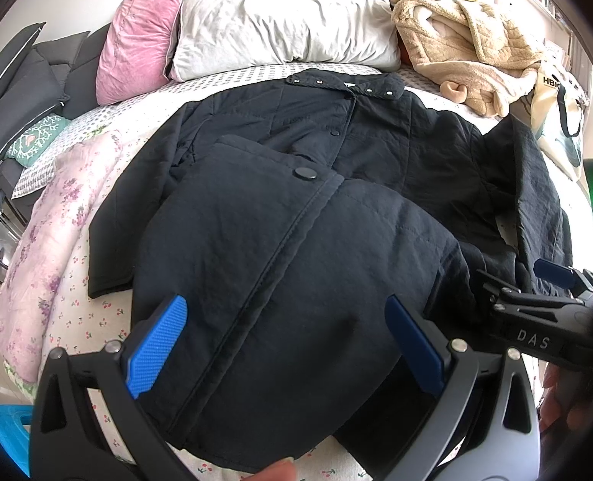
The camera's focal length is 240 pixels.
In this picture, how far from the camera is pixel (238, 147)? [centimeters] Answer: approx. 14.7 cm
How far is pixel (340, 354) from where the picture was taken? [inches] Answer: approx. 4.0 in
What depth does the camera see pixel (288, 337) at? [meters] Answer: approx. 0.103 m
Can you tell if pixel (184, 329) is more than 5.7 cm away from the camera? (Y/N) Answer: Y
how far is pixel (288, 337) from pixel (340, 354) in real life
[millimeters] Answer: approx. 27 mm
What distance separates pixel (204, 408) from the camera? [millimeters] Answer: approx. 84 mm
